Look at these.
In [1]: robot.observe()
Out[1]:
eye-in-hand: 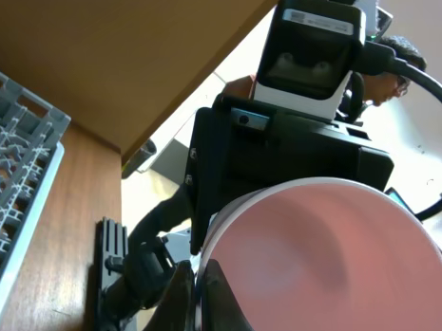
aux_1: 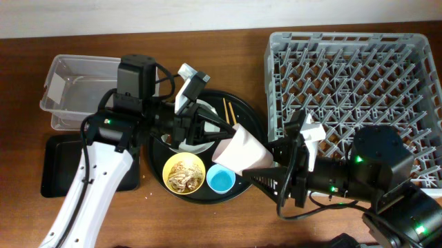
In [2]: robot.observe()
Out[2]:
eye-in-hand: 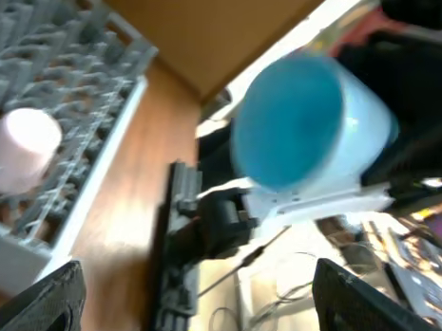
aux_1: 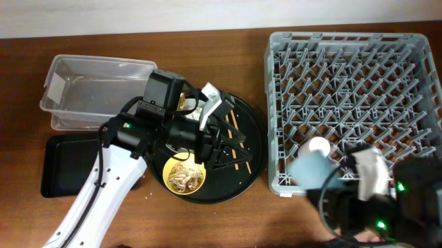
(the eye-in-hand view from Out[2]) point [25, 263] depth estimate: 0.277 m.
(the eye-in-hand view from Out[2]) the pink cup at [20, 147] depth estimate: 0.303 m.
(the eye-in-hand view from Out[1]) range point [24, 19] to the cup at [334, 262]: 0.820 m.
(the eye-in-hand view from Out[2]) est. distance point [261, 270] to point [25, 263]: 1.692 m.
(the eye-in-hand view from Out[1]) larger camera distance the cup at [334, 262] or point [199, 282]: The cup at [334, 262].
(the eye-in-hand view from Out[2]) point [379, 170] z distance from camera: 0.185 m.
